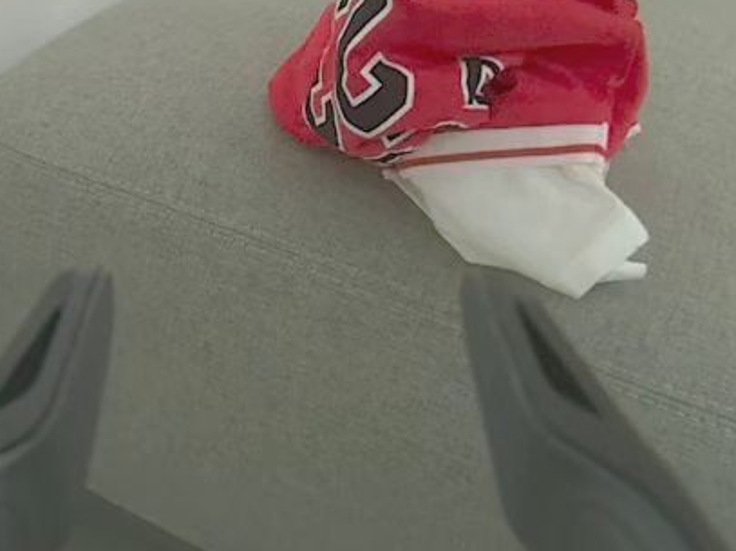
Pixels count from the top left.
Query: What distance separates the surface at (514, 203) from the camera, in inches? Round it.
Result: Its depth is about 14 inches.
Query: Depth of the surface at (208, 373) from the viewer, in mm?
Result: About 446 millimeters from the camera.
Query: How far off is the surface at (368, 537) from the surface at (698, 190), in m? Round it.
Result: They're about 0.24 meters apart.
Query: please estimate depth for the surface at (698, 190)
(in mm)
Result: It's roughly 434 millimeters from the lens.
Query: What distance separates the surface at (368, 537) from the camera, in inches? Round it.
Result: The depth is 18 inches.
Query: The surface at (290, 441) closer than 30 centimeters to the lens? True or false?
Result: false
